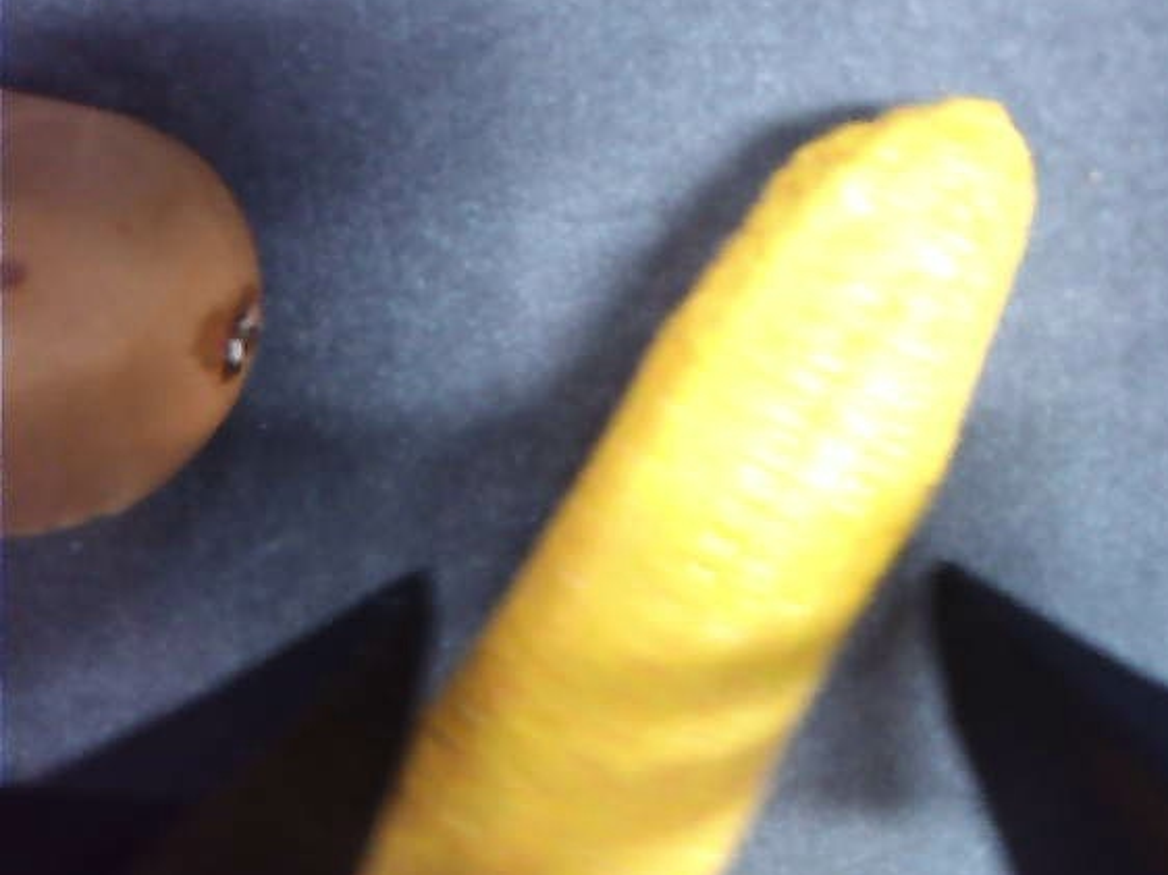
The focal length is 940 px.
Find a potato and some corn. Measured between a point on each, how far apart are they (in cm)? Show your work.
Potato: at (102, 314), depth ≈ 10.4 cm
Corn: at (792, 487), depth ≈ 10.5 cm
Difference across the image ≈ 7.8 cm
Depth difference = 10.5 − 10.4 = 0.1 cm
Total distance = √(difference across the image² + depth difference²) = √(7.8² + 0.1²) = 7.8 cm
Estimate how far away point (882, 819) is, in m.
0.149
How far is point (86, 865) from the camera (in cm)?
6.6
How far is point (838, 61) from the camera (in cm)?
13.2
